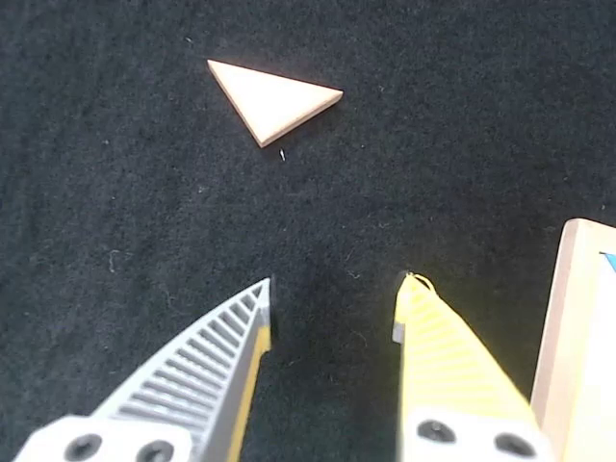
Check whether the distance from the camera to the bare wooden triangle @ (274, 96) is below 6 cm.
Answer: no
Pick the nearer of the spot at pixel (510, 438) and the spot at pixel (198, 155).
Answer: spot at pixel (510, 438)
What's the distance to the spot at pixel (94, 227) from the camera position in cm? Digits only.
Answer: 15
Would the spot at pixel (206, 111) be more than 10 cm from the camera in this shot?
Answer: yes
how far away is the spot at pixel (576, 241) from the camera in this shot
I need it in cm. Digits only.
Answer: 16
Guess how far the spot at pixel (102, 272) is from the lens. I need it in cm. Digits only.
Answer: 15
